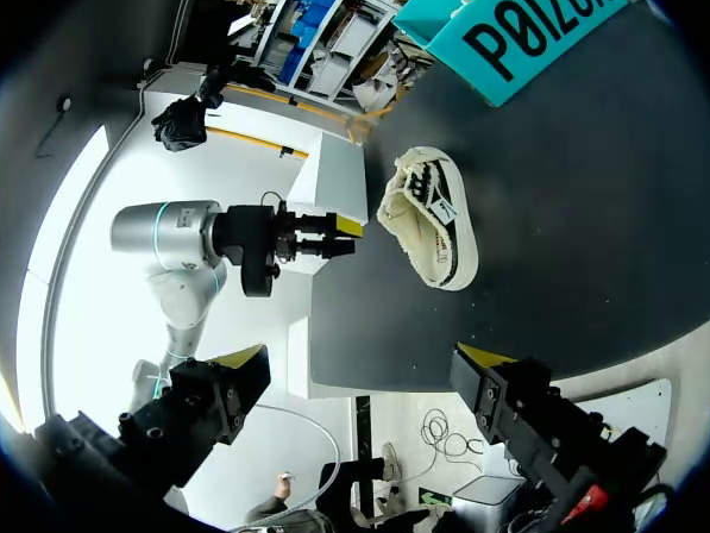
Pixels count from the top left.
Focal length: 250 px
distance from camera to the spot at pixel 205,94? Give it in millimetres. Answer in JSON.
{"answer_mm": 1411}
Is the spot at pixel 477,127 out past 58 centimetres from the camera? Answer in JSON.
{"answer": false}
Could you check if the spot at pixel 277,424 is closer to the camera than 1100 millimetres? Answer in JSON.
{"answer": false}
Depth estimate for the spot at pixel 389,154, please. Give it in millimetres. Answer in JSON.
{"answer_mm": 572}
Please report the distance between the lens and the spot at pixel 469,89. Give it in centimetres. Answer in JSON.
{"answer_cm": 34.4}
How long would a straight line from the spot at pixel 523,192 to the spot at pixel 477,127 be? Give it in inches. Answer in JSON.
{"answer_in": 6.1}
